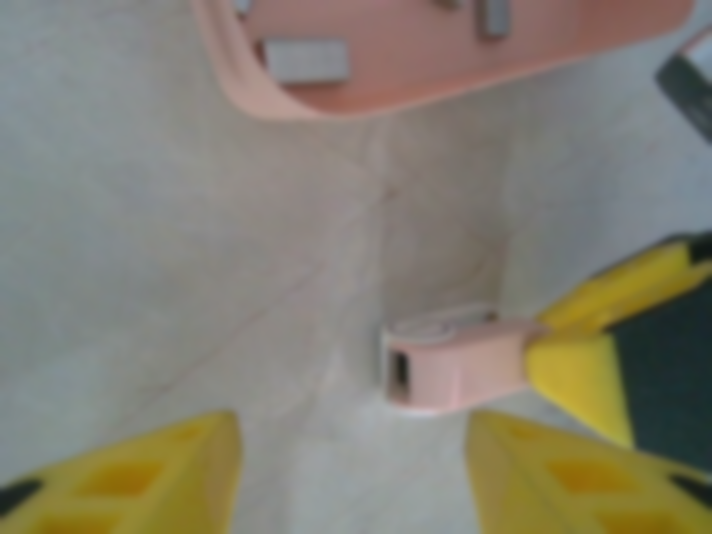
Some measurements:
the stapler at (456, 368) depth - 5.5 in
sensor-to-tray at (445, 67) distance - 6.2 in
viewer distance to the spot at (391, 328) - 6.2 in
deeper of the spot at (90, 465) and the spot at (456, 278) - The spot at (456, 278)
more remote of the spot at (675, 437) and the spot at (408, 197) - The spot at (408, 197)
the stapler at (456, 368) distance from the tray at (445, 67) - 4.2 in
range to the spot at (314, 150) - 5.5 in
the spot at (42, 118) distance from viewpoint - 4.1 in
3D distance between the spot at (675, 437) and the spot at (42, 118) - 7.1 in
